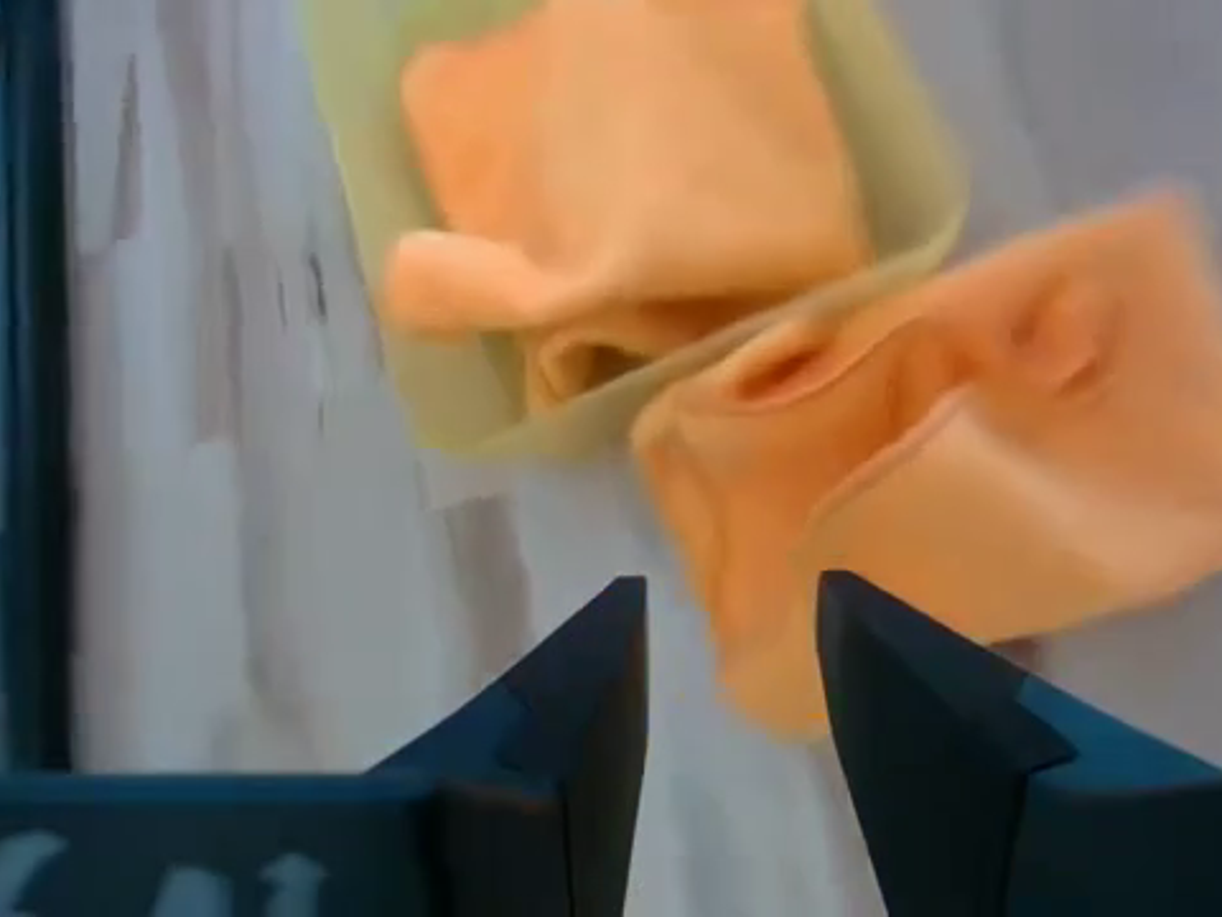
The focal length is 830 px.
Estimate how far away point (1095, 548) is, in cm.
23.7
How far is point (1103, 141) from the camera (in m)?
0.284
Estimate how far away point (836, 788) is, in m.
0.276
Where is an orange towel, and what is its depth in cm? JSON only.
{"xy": [1004, 441], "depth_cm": 24.1}
